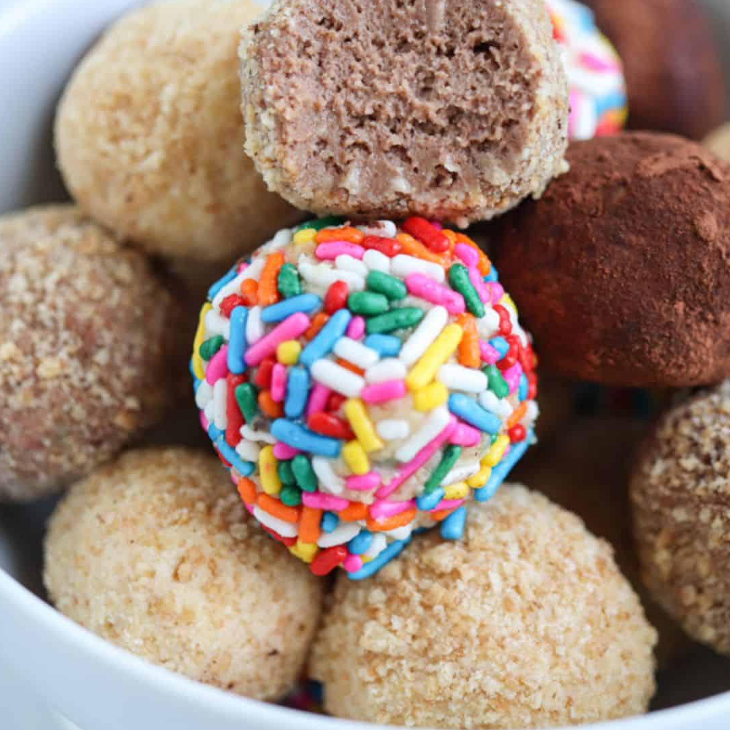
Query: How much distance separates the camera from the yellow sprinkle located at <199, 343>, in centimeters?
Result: 15.3 cm
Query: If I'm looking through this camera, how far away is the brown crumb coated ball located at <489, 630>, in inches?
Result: 5.9 in
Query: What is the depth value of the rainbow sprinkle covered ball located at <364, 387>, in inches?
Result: 5.6 in
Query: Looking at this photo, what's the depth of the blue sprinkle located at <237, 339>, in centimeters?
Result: 14.7 cm
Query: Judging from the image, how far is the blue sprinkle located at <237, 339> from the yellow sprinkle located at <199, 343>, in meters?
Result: 0.007 m
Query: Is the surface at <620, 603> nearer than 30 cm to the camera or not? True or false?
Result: true
